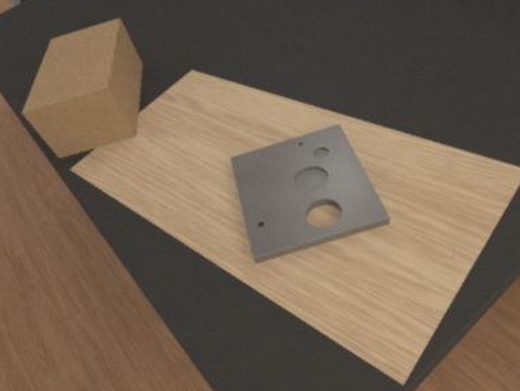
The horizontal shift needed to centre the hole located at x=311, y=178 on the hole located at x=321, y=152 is 0.040 m.
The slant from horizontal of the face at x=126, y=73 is 90°.
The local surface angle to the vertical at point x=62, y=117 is 0°.
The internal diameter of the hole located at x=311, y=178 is 0.037 m.
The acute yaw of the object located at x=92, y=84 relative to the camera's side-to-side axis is 82°.
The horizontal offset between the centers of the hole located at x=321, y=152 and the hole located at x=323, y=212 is 0.087 m.
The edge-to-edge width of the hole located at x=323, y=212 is 0.036 m.
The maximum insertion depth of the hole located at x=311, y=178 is 0.005 m.
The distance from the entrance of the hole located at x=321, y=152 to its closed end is 0.004 m.
